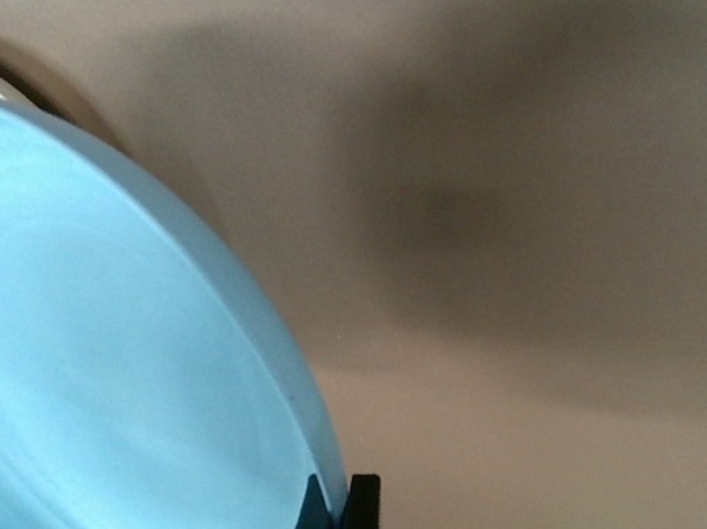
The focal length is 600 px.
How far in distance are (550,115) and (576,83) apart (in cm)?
1.6

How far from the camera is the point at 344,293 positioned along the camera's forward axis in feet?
1.151

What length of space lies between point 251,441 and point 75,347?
5.6cm

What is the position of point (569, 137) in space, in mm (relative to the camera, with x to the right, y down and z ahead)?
(88, -52, 243)

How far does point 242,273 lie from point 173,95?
0.221 meters

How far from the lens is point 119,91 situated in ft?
1.112

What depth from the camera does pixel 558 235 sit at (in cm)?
27.0

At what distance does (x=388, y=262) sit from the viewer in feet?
1.059

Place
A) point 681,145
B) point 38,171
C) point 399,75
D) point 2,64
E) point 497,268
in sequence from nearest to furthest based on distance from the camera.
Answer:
point 38,171 → point 681,145 → point 399,75 → point 497,268 → point 2,64

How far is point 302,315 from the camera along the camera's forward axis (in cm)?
37.7

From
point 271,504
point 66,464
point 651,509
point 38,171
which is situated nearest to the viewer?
point 38,171

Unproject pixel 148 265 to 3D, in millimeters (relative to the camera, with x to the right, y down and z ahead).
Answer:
(-49, 0, 147)

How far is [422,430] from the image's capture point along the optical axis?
1.275ft

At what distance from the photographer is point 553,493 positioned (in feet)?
1.211

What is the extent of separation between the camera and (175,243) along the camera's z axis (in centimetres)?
11.7

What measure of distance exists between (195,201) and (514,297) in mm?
192

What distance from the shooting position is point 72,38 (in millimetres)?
332

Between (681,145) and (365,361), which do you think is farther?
(365,361)

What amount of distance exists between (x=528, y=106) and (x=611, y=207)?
5.6 cm

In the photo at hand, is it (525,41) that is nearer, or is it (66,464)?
(66,464)

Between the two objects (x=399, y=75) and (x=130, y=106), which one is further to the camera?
(x=130, y=106)

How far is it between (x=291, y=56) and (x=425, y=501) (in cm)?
31.9

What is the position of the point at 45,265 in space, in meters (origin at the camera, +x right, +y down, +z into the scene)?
(-0.079, 0.000, 0.158)
